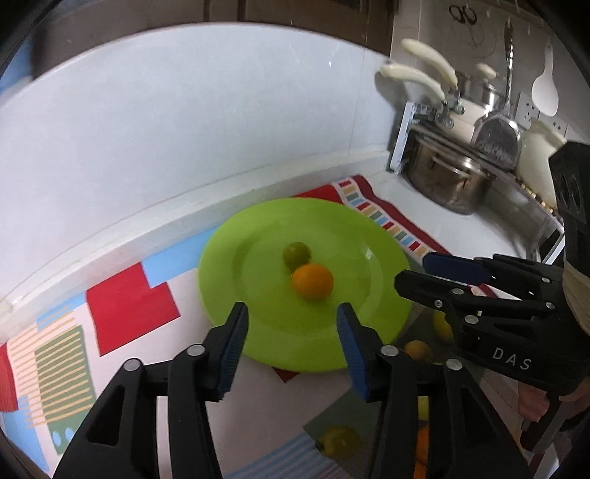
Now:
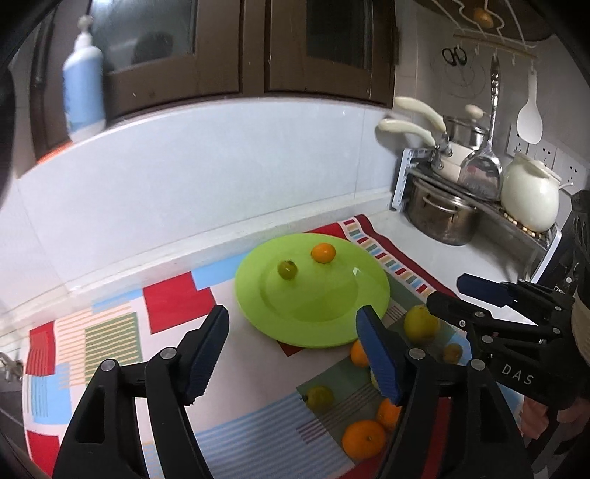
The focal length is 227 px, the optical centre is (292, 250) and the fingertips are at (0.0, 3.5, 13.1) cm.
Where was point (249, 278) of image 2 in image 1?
[220, 267]
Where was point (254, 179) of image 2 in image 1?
[220, 127]
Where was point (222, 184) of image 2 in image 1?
[175, 136]
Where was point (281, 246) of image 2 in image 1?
[262, 218]
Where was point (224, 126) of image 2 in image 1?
[179, 59]
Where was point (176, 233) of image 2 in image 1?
[118, 210]
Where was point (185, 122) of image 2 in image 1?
[123, 53]
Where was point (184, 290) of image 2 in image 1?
[135, 290]
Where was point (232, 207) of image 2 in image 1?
[191, 169]
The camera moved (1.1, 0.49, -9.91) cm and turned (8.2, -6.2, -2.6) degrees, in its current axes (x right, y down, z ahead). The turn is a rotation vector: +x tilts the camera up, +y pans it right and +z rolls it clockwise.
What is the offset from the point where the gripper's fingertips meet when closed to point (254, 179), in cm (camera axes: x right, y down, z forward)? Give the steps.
Match in image 1: (220, 127)
Lens distortion: too large to triangulate
Depth by eye ≈ 33.4 cm
Right of the camera ≈ -5.9 cm
Down from the camera ≈ -10.9 cm
From the fingertips = (right, down, depth) - fingertips = (-5.9, -10.9, 33.4) - (0.0, 3.5, 13.1) = (-5.9, -14.4, 20.3) cm
Would closing now pinch that exact spot? no
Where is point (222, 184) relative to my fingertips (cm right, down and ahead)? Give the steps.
Match in image 1: (175, 136)
Lens distortion: too large to triangulate
Depth by eye ≈ 31.1 cm
Right of the camera ≈ -10.3 cm
Down from the camera ≈ -9.6 cm
From the fingertips = (right, down, depth) - fingertips = (-10.3, -9.6, 31.1) - (0.0, 3.5, 13.1) = (-10.3, -13.1, 18.0) cm
Would closing now pinch that exact spot? no
